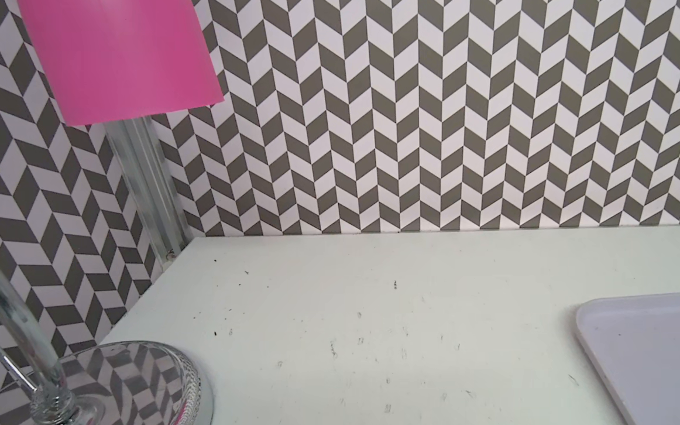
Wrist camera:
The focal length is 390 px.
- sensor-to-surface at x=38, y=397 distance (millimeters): 235
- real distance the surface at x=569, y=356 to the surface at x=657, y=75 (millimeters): 315
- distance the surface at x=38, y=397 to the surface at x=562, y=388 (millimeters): 325
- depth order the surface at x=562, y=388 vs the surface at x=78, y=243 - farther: surface at x=78, y=243
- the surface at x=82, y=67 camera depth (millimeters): 221
